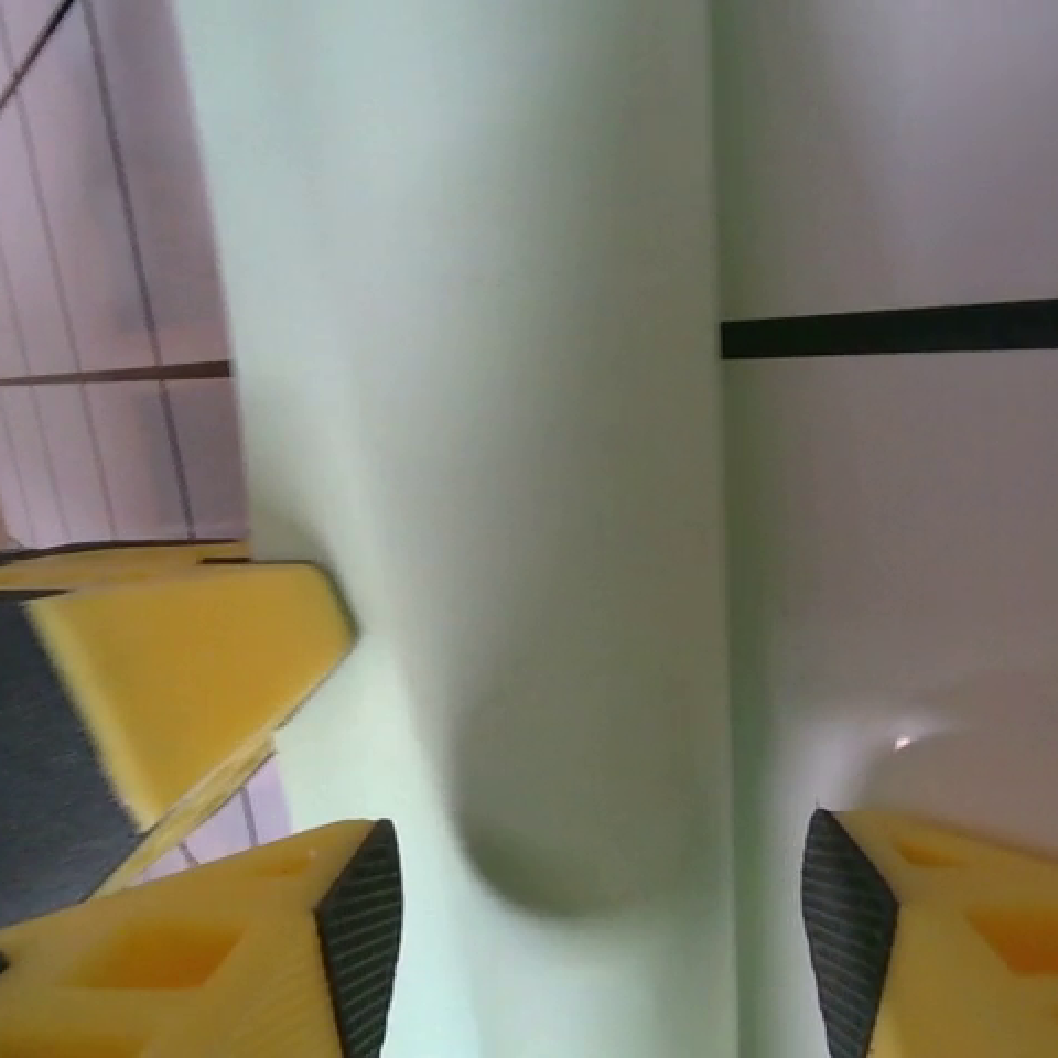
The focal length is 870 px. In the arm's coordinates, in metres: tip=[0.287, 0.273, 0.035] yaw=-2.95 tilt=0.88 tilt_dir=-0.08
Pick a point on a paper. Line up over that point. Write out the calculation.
Paper: at (497, 419)
Going straight down, the gripper lands at: (690, 812)
Offset right in the picture ≈ -0.019 m
Offset up in the picture ≈ 0.045 m
Picture right, in the arm's axes = (cos(yaw), sin(yaw)) = (cos(-2.95), sin(-2.95)) = (-0.982, -0.190)
Picture up, in the arm's axes = (-sin(yaw), cos(yaw)) = (0.190, -0.982)
Move = offset right × picture right + offset up × picture up = -0.019 × (-0.982, -0.190) + 0.045 × (0.190, -0.982) = (0.027, -0.041) m
New position = tip + move = (0.287, 0.273) + (0.027, -0.041) = (0.314, 0.232) m
Distance to move = √(0.027² + (-0.041)²) = 0.049 m
Lined up before the move (within 0.02 m)? 0.049 ≥ 0.02, so no
